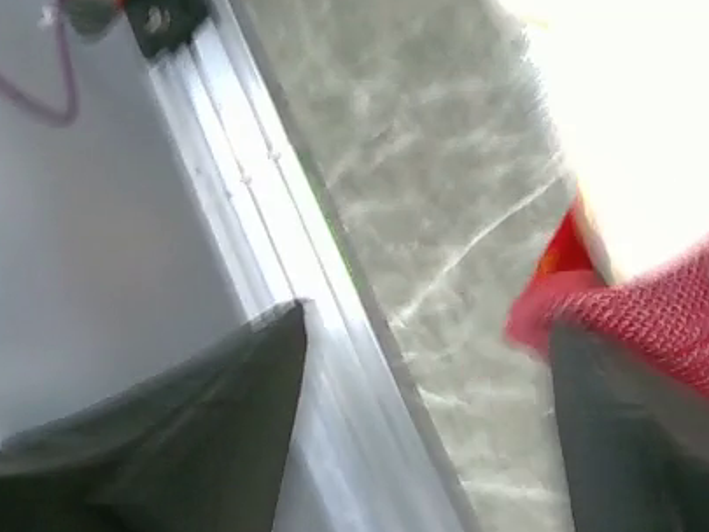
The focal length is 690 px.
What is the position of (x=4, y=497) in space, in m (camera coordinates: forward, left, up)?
(0.055, 0.025, -0.017)

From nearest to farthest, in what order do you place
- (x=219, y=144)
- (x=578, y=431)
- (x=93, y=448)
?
1. (x=93, y=448)
2. (x=578, y=431)
3. (x=219, y=144)

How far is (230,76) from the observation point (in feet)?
1.484

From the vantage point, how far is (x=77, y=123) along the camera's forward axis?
56.7cm

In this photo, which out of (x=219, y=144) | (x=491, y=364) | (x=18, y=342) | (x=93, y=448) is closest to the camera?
(x=93, y=448)

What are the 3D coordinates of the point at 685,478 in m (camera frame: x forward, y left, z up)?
(0.060, -0.030, -0.020)

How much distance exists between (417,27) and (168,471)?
0.318 meters

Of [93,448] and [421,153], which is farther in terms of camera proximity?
[421,153]

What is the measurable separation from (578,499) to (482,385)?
24.6 cm

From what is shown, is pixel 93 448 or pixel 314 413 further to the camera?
pixel 314 413

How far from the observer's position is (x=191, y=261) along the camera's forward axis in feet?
1.623

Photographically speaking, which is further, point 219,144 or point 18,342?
point 18,342

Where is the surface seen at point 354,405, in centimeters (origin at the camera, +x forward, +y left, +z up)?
(41.4, -0.1, -8.2)

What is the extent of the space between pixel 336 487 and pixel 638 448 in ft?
1.223

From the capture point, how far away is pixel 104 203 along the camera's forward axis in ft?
1.814

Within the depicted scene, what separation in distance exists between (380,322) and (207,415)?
30.3 cm

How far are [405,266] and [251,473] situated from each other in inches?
10.73

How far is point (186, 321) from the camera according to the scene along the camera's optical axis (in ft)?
1.653

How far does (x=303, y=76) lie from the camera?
1.354 ft

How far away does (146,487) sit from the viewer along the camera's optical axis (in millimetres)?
77

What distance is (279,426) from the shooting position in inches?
5.11

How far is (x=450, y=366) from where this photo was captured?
14.47 inches

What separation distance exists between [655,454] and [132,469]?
54mm
